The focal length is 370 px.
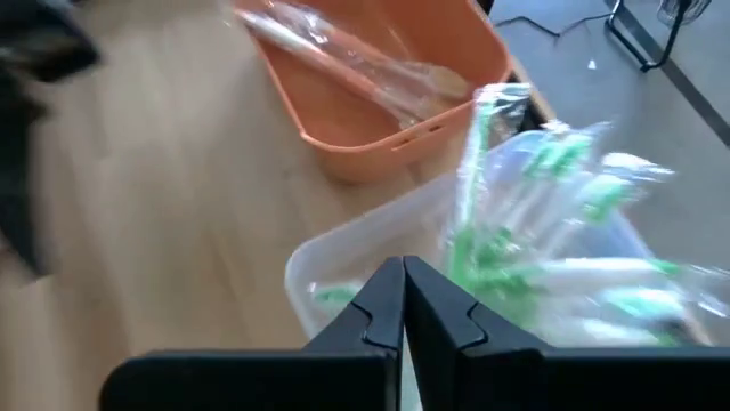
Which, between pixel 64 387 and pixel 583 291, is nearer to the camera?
pixel 583 291

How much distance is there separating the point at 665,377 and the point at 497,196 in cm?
19.0

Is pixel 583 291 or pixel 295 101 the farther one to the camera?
pixel 295 101

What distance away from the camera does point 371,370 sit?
3.3 cm

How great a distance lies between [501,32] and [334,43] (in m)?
1.399

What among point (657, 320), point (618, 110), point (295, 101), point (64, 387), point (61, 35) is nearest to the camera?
point (61, 35)

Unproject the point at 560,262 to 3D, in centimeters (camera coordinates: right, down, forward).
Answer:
(9.5, 2.9, 18.6)

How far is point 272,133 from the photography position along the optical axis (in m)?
0.294

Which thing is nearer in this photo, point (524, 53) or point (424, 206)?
point (424, 206)

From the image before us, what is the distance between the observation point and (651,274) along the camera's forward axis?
0.572 ft

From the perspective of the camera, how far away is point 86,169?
277 millimetres

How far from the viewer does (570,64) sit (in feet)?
4.578

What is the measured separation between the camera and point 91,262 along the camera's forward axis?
0.830ft

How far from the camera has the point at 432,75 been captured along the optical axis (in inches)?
10.65

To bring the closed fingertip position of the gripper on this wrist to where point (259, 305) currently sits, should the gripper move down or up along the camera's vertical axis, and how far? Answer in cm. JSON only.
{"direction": "down", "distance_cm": 4.9}

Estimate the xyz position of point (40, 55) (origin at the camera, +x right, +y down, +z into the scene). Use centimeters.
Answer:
(-13.8, -6.2, 15.1)

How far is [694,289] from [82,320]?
35.1 centimetres

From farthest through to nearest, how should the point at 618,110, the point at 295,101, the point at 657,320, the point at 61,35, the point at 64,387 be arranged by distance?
the point at 618,110, the point at 295,101, the point at 64,387, the point at 657,320, the point at 61,35

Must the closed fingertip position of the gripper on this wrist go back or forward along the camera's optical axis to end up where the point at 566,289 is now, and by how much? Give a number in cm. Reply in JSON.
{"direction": "forward", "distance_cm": 7.4}

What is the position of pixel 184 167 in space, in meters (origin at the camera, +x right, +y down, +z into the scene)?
(-0.145, -0.028, 0.281)

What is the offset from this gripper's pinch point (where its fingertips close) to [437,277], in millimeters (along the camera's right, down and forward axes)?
(5, -1, -22)

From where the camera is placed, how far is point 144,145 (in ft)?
0.940

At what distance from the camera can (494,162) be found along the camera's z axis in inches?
8.65

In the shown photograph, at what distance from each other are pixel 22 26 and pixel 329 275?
6.38 inches

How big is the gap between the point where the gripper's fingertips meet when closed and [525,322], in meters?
0.108

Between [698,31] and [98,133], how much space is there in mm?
2049

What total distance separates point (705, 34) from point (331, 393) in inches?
82.35
